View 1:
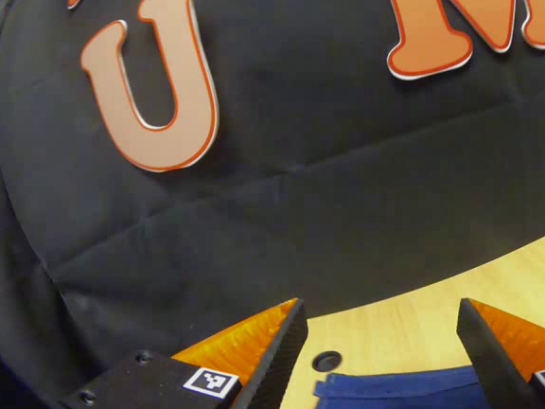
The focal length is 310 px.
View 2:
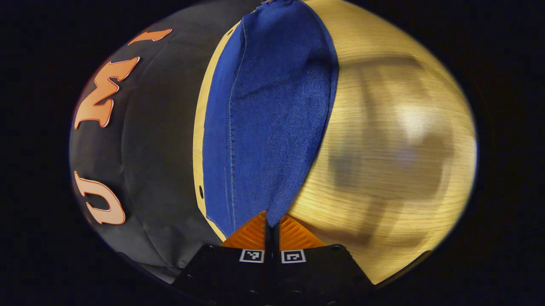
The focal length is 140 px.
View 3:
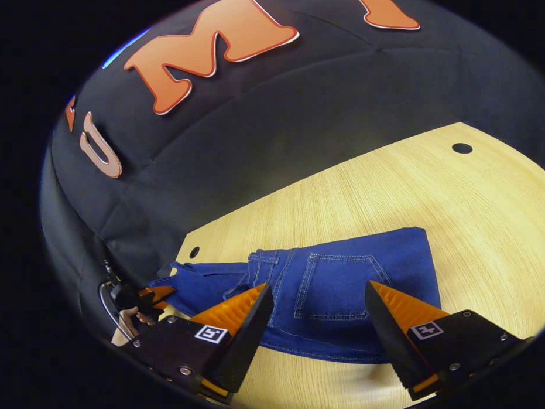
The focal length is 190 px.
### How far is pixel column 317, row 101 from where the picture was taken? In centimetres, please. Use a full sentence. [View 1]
The camera sees pixel column 317, row 101 at a depth of 38.8cm.

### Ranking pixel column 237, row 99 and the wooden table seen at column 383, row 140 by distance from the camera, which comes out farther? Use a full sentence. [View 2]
Of pixel column 237, row 99 and the wooden table seen at column 383, row 140, the more remote from the camera is pixel column 237, row 99.

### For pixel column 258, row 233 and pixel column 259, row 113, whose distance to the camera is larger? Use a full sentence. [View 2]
Of pixel column 258, row 233 and pixel column 259, row 113, the more distant from the viewpoint is pixel column 259, row 113.

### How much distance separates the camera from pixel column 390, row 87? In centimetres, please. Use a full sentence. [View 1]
The depth of pixel column 390, row 87 is 35.3cm.

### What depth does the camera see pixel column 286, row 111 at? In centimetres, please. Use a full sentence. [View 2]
The camera is separated from pixel column 286, row 111 by 12.5cm.

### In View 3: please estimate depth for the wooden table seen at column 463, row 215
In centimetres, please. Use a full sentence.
The depth of the wooden table seen at column 463, row 215 is 16.5cm.

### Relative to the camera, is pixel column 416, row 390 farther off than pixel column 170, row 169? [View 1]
no

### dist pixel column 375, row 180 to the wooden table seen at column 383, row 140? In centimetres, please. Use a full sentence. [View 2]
The distance from pixel column 375, row 180 to the wooden table seen at column 383, row 140 is 3.2cm.

